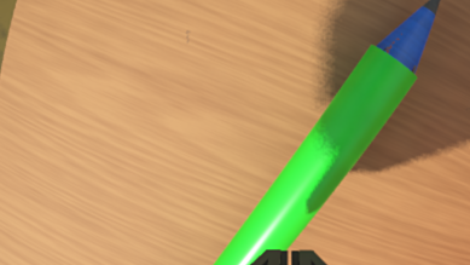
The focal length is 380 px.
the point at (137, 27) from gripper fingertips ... 8 cm
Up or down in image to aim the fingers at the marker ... up
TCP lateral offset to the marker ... right 1 cm
